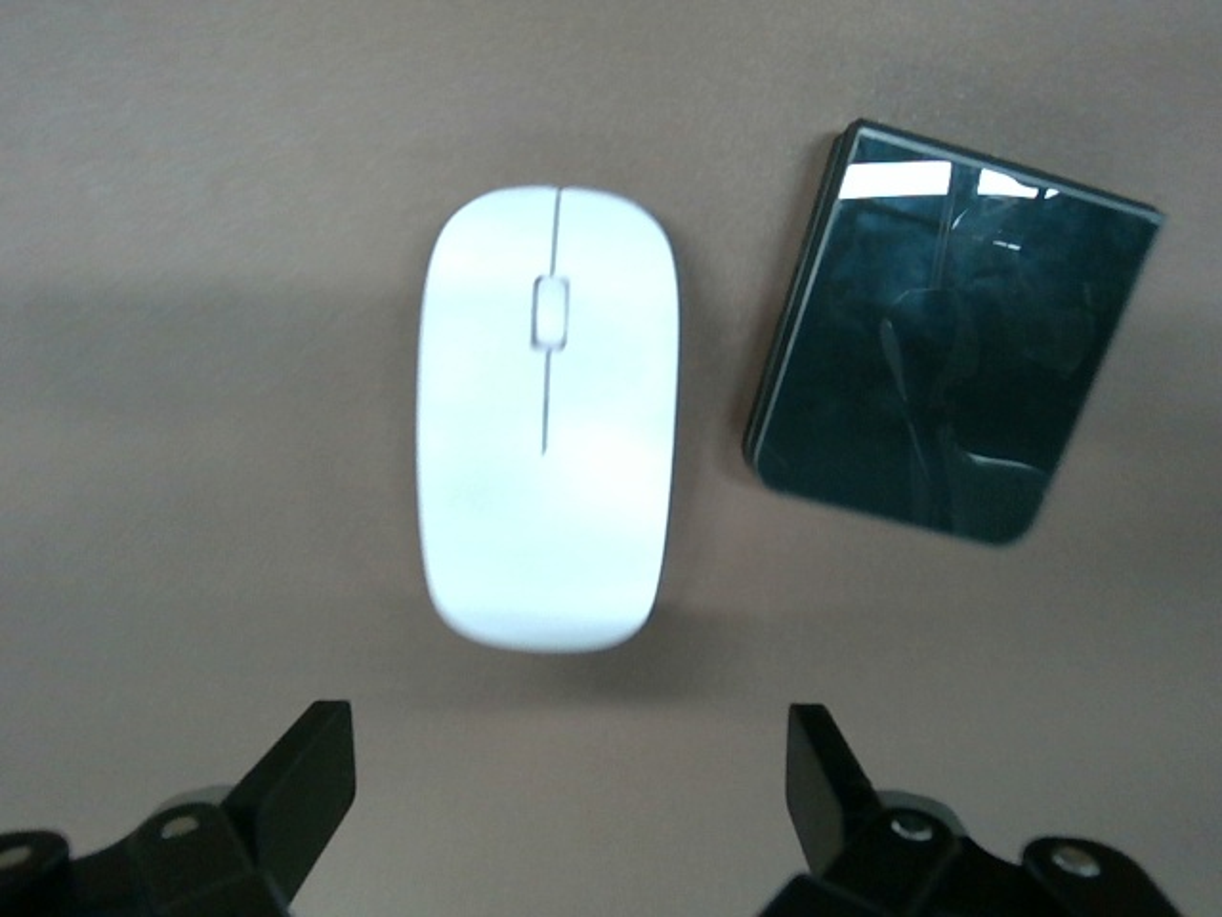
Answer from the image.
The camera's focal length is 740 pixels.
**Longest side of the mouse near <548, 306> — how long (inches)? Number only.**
4.2

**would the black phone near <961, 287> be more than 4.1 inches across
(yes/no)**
No

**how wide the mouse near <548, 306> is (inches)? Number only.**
2.2

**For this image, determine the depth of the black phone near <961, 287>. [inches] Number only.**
6.4

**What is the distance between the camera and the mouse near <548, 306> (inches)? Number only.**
5.9

